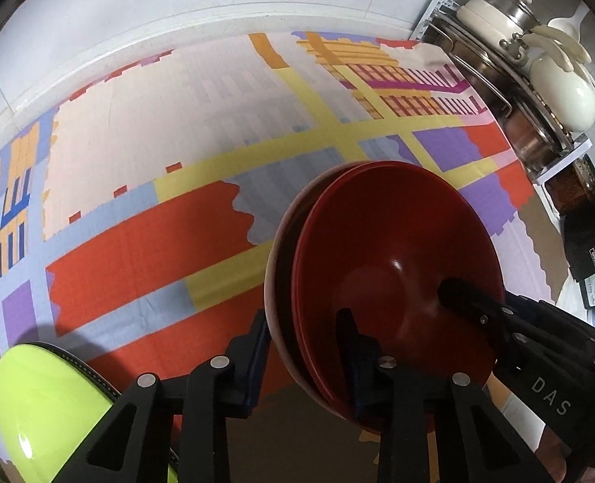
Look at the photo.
What is the Euclidean distance between the glossy red bowls located at (391,260) and the point at (333,86)? (in millimeters) 217 mm.
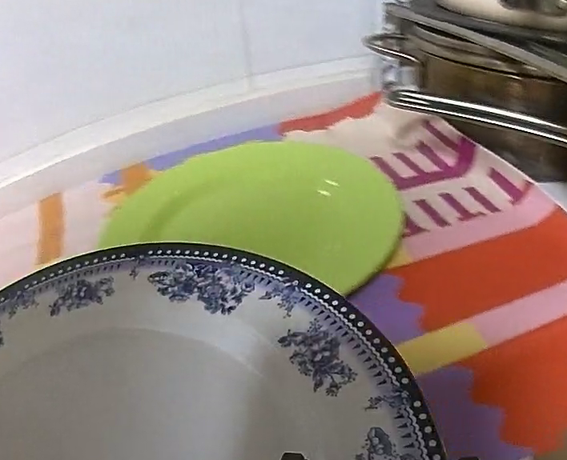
What is the Euclidean distance between the metal rack located at (532,50) and the point at (258,197)? (in millimeters) 227 mm.
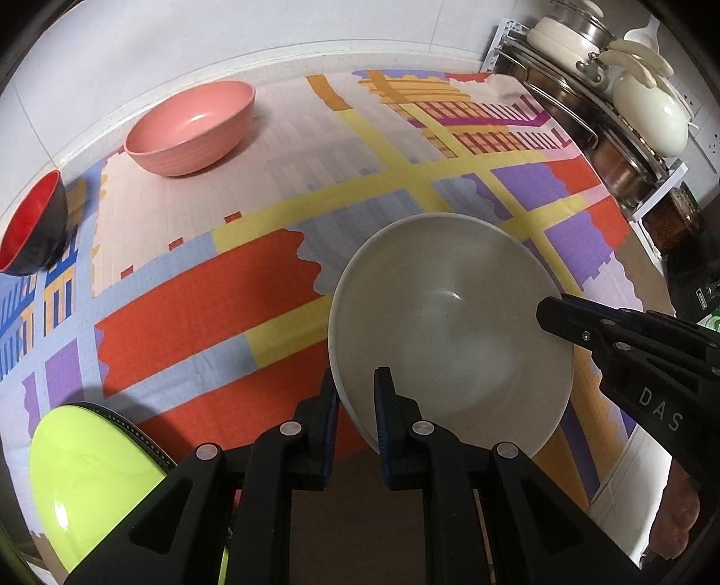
What is the Euclidean distance between the large speckled grey bowl located at (450,324) and the patterned cloth located at (202,292)? (in millimeters) 152 mm.
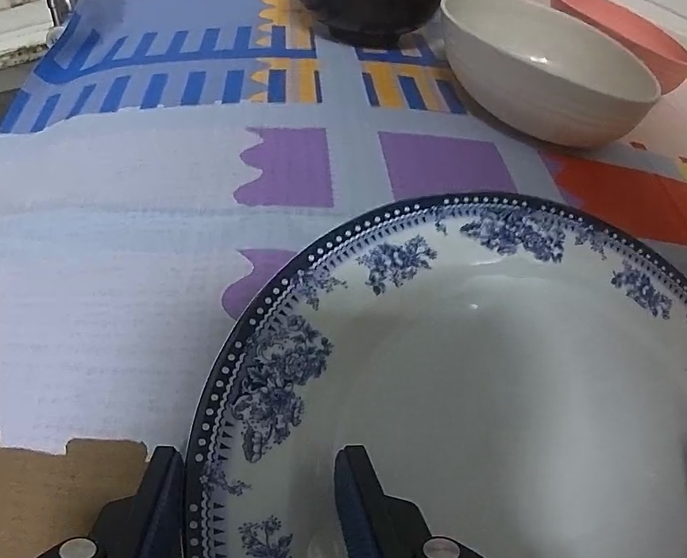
What is the Euclidean distance between the mat located at (75,289) and the plate located at (503,432)? (in millimeters) 147 mm.
